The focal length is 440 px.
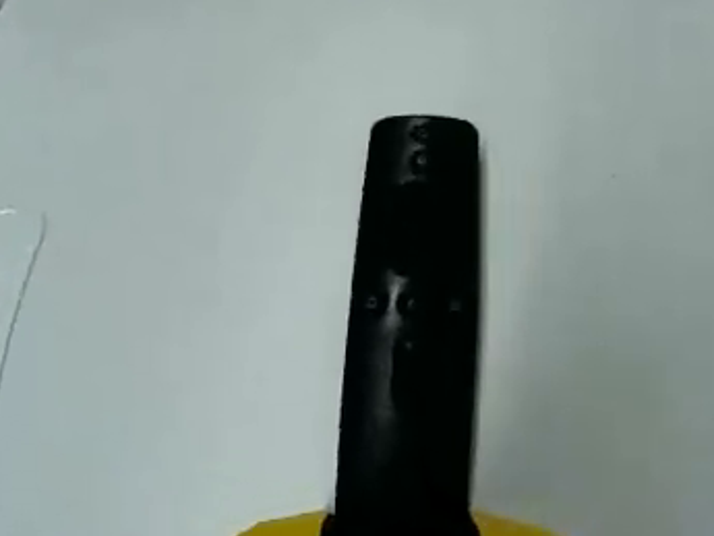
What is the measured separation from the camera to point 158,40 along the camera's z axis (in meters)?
0.210

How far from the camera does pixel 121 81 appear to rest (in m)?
0.204

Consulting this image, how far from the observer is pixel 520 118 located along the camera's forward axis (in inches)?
6.18

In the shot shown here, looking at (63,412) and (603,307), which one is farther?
(63,412)

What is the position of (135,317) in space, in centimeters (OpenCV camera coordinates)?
(-8.8, 1.8, 15.7)

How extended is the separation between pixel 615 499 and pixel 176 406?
156 mm

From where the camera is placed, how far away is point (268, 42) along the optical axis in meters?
0.191

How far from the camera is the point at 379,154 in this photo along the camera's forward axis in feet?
0.435

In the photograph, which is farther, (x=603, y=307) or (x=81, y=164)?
(x=81, y=164)

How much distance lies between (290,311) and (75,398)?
0.105 metres

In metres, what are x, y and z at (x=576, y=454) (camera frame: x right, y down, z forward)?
(0.069, 0.059, 0.118)

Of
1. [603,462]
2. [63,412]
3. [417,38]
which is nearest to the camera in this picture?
[603,462]

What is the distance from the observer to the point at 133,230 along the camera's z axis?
16.9cm

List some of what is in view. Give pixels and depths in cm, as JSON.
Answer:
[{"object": "remote control", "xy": [408, 367], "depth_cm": 11.1}, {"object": "plain white table", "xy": [179, 181], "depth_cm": 17.3}]

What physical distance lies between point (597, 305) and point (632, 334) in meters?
0.017

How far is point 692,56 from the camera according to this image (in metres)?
0.157

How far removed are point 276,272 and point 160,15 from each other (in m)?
0.197

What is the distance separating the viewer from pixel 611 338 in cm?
12.7
